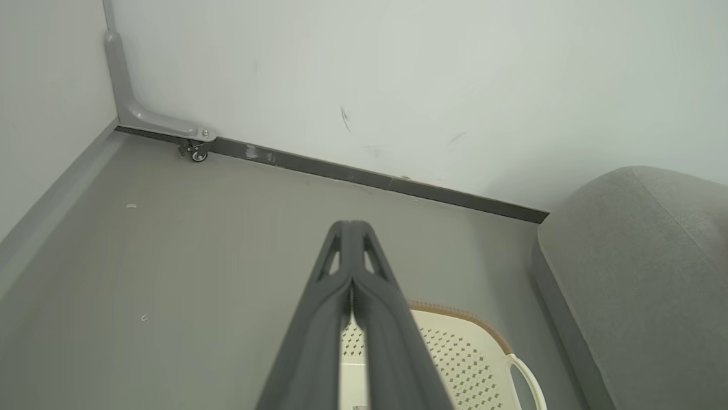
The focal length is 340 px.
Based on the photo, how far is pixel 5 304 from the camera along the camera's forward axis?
475 millimetres

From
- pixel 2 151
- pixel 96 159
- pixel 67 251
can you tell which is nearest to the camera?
pixel 2 151

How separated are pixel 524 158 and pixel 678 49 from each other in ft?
1.194

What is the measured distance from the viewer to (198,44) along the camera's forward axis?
68.2 cm

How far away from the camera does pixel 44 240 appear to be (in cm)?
56.5

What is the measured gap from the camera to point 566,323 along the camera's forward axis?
65.6cm

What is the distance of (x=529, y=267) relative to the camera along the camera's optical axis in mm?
863

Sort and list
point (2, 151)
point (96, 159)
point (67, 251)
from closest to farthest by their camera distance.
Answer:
point (2, 151) < point (67, 251) < point (96, 159)

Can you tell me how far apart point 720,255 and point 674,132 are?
479mm

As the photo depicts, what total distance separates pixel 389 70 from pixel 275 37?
24.6 cm

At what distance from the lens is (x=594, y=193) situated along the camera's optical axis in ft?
2.153

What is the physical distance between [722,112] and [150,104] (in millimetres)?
1350

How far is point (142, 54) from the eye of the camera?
27.39 inches

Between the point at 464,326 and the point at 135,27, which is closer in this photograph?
the point at 464,326

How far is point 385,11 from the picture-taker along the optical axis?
63.9 cm

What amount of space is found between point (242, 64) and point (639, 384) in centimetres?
91.7

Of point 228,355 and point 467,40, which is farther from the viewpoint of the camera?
point 467,40

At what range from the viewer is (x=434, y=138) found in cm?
82.6

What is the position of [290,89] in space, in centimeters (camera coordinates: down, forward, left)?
(-26.2, 74.9, 16.6)

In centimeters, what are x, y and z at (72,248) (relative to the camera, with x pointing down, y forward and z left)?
(7.9, 57.3, 52.7)

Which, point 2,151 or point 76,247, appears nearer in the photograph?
point 2,151

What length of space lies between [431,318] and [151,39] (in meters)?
0.780

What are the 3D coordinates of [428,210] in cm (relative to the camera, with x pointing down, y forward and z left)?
(1.4, 91.2, -17.6)
